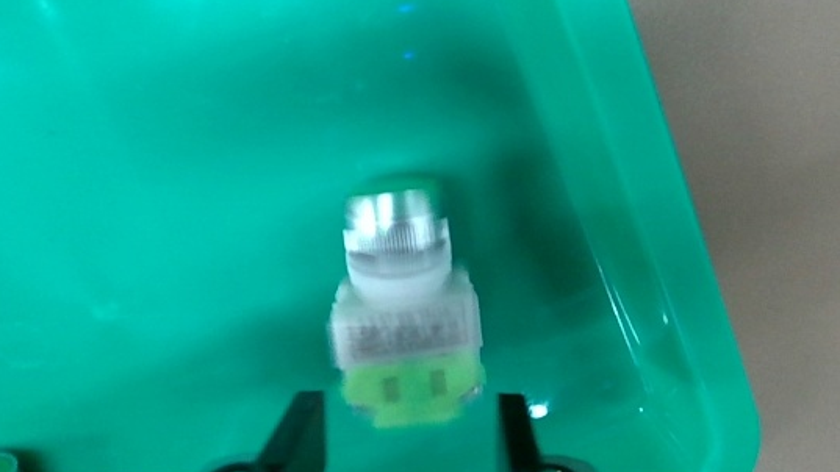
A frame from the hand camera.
[request] The green tray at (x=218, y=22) right of the gripper? True or false?
[reply] false
[request] wrist camera: gripper needs up or down to point at the green tray?
[reply] That's a move up.
